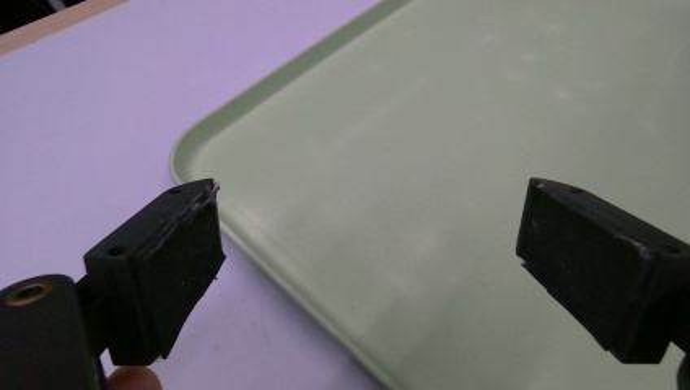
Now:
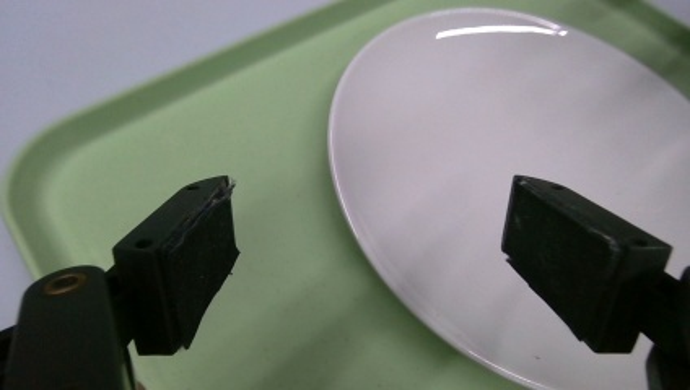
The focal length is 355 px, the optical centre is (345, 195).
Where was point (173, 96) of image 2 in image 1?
[257, 101]
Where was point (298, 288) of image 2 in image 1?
[374, 197]
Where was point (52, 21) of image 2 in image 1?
[167, 78]
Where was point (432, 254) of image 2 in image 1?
[467, 160]
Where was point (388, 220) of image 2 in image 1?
[429, 145]
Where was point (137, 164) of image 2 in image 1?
[245, 145]
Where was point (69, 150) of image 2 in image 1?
[199, 145]
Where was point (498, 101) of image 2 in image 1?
[496, 56]
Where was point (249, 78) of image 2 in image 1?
[306, 80]
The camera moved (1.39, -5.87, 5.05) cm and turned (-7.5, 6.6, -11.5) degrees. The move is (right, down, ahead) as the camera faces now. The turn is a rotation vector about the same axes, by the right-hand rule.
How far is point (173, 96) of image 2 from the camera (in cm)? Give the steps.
Match in image 1: (257, 101)
Lens distortion: small
Corrected for the turn = (257, 101) rotated by (7.5, -6.6, 11.5) degrees = (234, 24)
Shift in y = 24 - 96 = -72 px
Pixels from centre = 24 - 195 = -171 px
Depth = (focal length · move down - pixels from centre · move ahead) / shift = (355 · (-5.87) - (-171) · 5.05) / (-72) = (-2083.85 - (-863.55)) / (-72) = -1220.3 / (-72) = 16.9 cm
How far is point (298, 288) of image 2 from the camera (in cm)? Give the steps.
Match in image 1: (374, 197)
Lens distortion: small
Corrected for the turn = (374, 197) rotated by (7.5, -6.6, 11.5) degrees = (337, 152)
Shift in y = 152 - 288 = -136 px
Pixels from centre = 152 - 195 = -43 px
Depth = (focal length · move down - pixels from centre · move ahead) / shift = (355 · (-5.87) - (-43) · 5.05) / (-136) = (-2083.85 - (-217.15)) / (-136) = -1866.7 / (-136) = 13.7 cm
